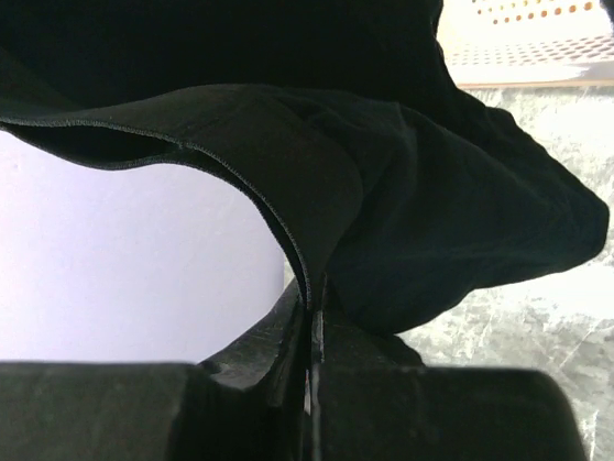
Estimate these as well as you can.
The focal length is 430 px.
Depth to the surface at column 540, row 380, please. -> 0.032 m.
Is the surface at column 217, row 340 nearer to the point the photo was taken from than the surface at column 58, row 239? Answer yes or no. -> No.
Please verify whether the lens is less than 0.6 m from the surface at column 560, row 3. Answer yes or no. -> Yes.
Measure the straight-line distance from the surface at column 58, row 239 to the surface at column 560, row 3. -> 0.699 m.
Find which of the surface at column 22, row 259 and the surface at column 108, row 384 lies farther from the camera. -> The surface at column 22, row 259.
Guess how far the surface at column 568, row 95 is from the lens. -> 0.340 m.
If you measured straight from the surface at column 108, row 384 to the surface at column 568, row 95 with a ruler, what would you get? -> 0.401 m.
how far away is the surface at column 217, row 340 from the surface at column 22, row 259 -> 0.350 m.
